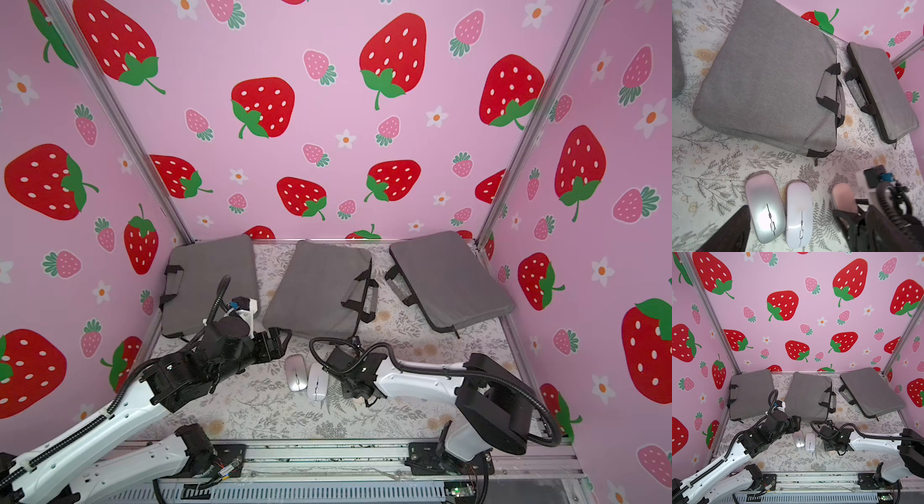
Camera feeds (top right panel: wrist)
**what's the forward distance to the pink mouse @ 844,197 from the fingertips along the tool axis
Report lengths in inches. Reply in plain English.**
Projected onto the approach axis, the distance from the fingertips to the pink mouse @ 844,197 comes to 6.4 inches.

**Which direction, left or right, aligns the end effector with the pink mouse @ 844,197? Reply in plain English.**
To reach the pink mouse @ 844,197, the hand has to go right.

